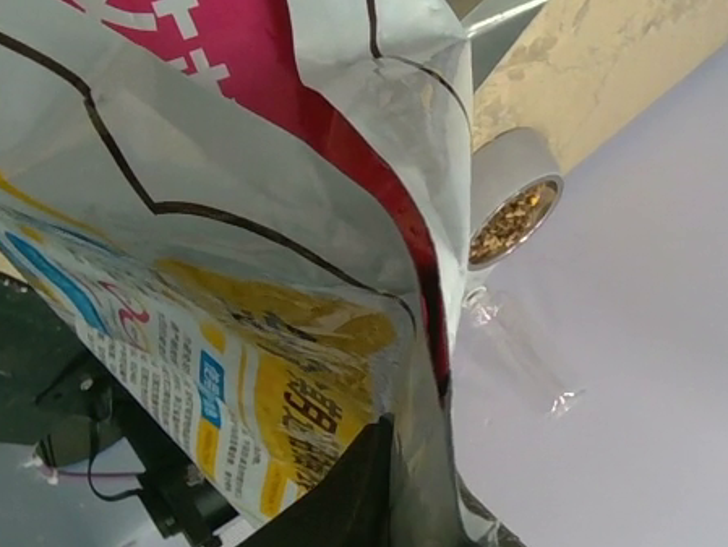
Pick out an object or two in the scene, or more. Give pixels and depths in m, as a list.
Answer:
- bag [146, 174]: 0.138 m

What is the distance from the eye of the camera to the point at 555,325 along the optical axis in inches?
32.30

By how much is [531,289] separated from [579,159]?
0.559 ft

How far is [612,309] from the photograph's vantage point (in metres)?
0.809

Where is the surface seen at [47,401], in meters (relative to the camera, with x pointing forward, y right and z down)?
(0.521, -0.226, 0.093)

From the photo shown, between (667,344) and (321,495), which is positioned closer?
(321,495)

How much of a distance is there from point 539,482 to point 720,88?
55.1 centimetres

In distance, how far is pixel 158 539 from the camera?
33.39 inches

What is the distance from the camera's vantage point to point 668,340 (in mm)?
781

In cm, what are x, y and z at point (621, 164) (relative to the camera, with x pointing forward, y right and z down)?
(86.4, 32.8, -13.8)

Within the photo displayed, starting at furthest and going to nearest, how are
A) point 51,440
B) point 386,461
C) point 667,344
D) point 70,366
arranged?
point 667,344 → point 51,440 → point 70,366 → point 386,461

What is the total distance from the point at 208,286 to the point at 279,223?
0.032 meters

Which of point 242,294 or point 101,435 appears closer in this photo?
point 242,294

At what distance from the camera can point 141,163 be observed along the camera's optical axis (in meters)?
0.137

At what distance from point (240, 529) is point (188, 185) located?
1.492 feet

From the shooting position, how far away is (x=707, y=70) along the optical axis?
87.4 centimetres

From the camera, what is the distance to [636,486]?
73.9 cm

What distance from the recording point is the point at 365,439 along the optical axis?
131mm
